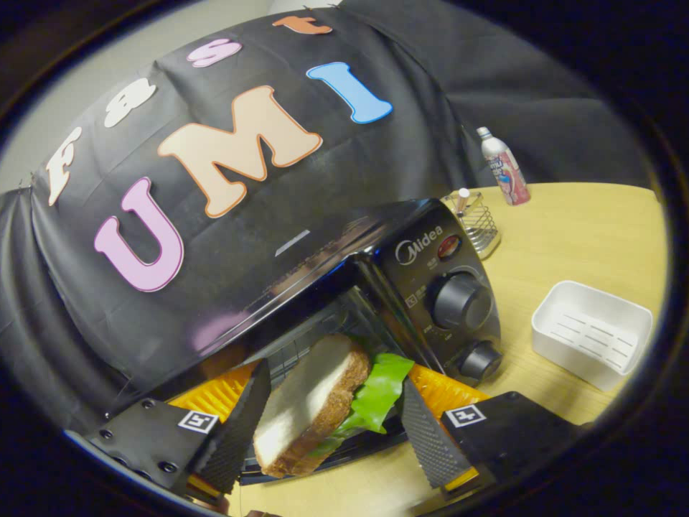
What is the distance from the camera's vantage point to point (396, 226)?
0.10 metres

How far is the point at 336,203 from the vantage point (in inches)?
23.92

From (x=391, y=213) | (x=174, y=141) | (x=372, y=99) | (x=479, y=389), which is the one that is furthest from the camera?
(x=372, y=99)

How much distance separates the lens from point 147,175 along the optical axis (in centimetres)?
41.9

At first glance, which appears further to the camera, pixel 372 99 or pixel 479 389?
pixel 372 99

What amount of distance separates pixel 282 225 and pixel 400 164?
1.325ft

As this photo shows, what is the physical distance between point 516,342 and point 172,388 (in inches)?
11.11

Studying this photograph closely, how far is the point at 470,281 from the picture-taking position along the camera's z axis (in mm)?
106

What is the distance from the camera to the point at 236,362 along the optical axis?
0.08m

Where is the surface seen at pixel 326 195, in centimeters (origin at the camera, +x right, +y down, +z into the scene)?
(-4.6, -18.9, 59.4)

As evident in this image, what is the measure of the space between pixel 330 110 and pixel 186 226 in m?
0.53

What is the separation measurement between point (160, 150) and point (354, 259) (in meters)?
0.68

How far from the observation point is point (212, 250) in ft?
1.72

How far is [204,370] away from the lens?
7.9 centimetres

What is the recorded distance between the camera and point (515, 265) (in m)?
0.28

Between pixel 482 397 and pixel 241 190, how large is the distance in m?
0.61

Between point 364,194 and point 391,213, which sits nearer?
point 391,213

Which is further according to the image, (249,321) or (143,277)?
(143,277)

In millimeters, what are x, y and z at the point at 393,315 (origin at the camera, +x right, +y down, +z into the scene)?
(22, 29, 99)

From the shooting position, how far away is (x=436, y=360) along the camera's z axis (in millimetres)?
112

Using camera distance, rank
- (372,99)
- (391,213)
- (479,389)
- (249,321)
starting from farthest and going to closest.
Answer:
(372,99)
(479,389)
(391,213)
(249,321)

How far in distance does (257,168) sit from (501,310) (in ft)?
1.96

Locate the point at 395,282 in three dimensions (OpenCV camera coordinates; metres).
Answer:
(0.021, 0.011, 0.096)
